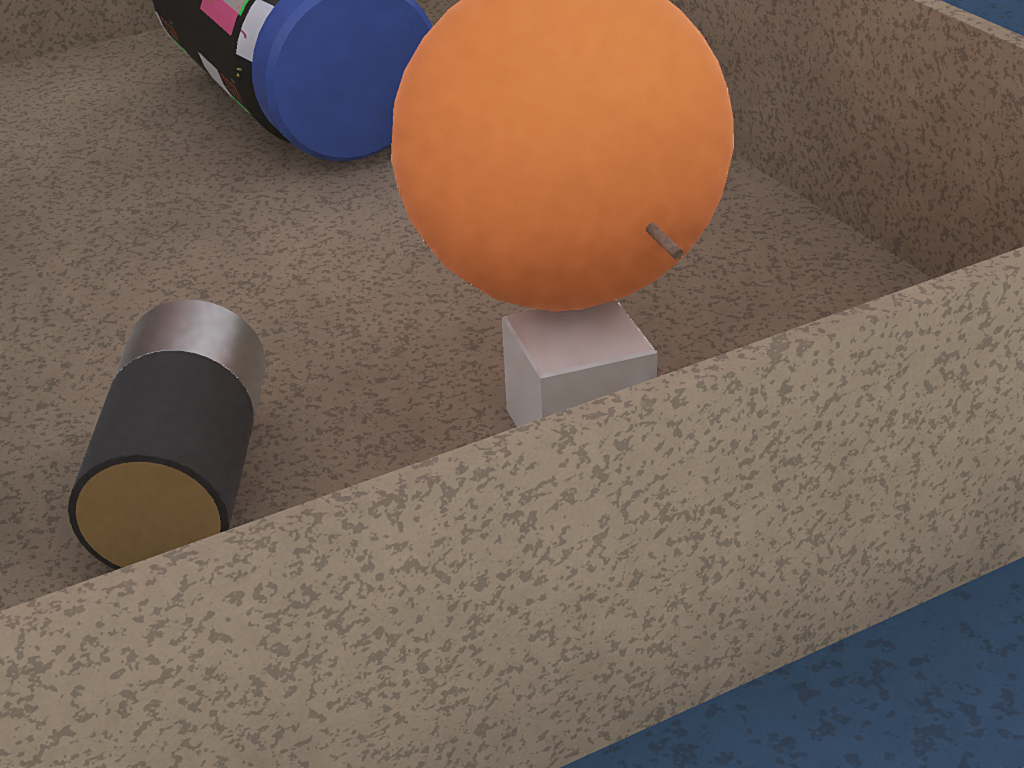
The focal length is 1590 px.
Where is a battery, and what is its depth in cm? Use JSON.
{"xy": [170, 435], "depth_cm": 32.6}
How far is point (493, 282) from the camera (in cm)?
34.5
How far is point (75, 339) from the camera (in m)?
0.419
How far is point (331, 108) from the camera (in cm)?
48.0
